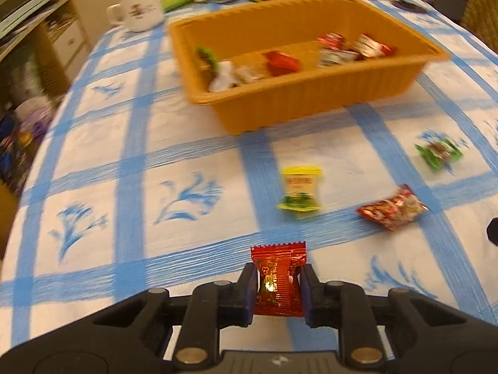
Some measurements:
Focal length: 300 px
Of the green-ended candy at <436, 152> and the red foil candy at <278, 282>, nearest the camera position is the red foil candy.
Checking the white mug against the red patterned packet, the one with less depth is the red patterned packet.
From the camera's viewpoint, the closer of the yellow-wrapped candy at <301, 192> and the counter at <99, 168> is the yellow-wrapped candy.
